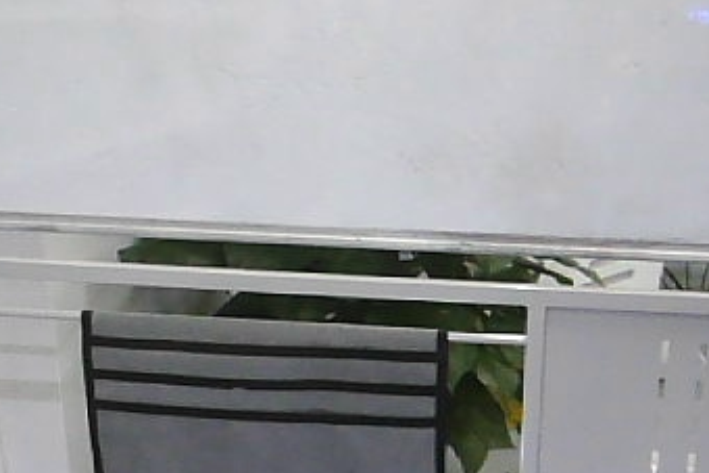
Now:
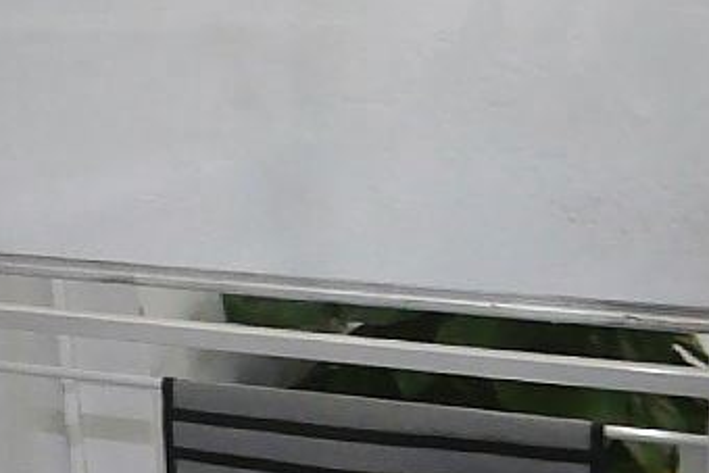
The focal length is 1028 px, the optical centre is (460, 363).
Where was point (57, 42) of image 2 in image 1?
out of view
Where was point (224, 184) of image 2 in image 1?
[132, 146]
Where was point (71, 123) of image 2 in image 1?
out of view
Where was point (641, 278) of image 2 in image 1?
[469, 213]
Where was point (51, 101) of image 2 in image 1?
out of view
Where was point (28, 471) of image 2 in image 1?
out of view
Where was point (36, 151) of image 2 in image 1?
out of view
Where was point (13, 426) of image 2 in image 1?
out of view
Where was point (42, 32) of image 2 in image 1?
out of view
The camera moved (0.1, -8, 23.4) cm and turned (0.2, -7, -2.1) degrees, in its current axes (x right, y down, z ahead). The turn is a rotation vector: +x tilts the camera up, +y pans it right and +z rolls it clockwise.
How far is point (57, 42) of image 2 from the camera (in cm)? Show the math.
In image 1: out of view, so can't triangulate
Estimated depth ≈ 85.3 cm
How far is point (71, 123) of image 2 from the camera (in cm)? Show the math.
In image 1: out of view, so can't triangulate
Estimated depth ≈ 87.4 cm
